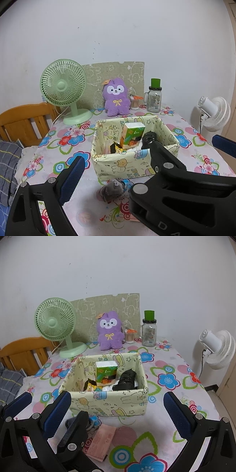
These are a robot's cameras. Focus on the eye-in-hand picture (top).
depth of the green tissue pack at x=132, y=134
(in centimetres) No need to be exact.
28 centimetres

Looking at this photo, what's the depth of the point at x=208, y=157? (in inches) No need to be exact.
11 inches

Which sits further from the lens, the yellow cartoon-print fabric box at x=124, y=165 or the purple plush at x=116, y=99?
The purple plush

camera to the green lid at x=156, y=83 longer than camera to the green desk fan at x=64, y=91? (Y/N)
Y

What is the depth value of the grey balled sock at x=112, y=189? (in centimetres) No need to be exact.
19 centimetres

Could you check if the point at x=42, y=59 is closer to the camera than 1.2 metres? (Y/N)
Y

